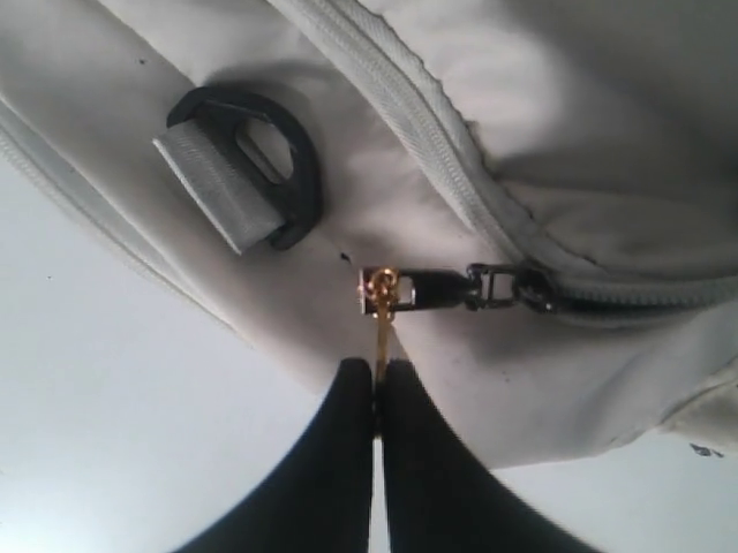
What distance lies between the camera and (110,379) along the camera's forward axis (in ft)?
1.236

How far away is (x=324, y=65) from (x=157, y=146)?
58 mm

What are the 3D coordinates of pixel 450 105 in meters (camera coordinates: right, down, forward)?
(0.020, -0.034, 0.134)

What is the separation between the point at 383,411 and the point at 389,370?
1.4cm

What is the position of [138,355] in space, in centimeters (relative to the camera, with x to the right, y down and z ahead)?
(-14.7, 6.7, 36.9)

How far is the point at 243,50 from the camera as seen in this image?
0.505 feet

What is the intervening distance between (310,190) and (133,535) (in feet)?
1.110

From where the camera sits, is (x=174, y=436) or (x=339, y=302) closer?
(x=339, y=302)

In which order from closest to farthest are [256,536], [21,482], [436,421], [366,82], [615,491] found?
[256,536], [436,421], [366,82], [615,491], [21,482]

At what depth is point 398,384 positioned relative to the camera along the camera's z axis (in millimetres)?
102

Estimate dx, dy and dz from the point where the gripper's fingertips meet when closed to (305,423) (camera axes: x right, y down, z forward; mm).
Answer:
(-39, 73, 226)

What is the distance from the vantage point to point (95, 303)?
373 mm

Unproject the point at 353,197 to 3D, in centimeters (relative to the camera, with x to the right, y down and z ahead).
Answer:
(-0.4, -1.6, 16.3)

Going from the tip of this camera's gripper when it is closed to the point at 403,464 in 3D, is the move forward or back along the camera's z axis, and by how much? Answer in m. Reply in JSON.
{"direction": "back", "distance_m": 0.040}

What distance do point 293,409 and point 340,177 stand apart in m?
0.222

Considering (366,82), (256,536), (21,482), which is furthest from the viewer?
(21,482)

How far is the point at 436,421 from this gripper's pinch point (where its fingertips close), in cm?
3.2

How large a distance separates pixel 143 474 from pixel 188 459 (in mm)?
36

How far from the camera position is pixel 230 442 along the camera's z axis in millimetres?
360

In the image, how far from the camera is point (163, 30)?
16.1 centimetres

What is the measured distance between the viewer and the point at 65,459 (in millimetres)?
393

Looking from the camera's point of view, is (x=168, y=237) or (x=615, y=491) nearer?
(x=168, y=237)

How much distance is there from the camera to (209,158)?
0.162 metres

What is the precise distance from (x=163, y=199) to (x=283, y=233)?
36 millimetres

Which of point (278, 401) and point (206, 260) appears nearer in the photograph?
point (206, 260)

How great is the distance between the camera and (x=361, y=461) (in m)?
0.081

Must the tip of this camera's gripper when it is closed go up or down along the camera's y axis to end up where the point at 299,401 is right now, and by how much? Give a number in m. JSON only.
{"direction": "down", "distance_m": 0.059}
